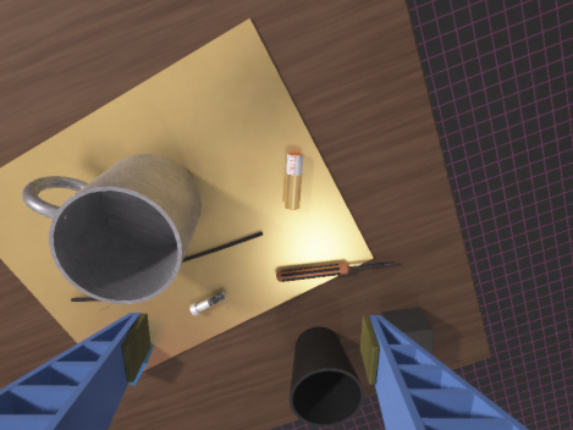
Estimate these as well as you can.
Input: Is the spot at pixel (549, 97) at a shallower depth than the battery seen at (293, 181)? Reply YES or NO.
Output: NO
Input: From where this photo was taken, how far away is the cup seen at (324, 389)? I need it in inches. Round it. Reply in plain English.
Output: The cup seen at (324, 389) sits 17in from the camera.
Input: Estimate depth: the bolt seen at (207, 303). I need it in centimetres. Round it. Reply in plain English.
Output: From where the picture was taken, the bolt seen at (207, 303) is about 43cm away.
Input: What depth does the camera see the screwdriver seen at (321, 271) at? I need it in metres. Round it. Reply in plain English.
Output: The screwdriver seen at (321, 271) is at a depth of 0.42m.
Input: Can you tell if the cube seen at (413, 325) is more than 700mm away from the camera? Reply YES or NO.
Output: NO
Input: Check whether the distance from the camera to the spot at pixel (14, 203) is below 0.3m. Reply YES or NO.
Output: NO
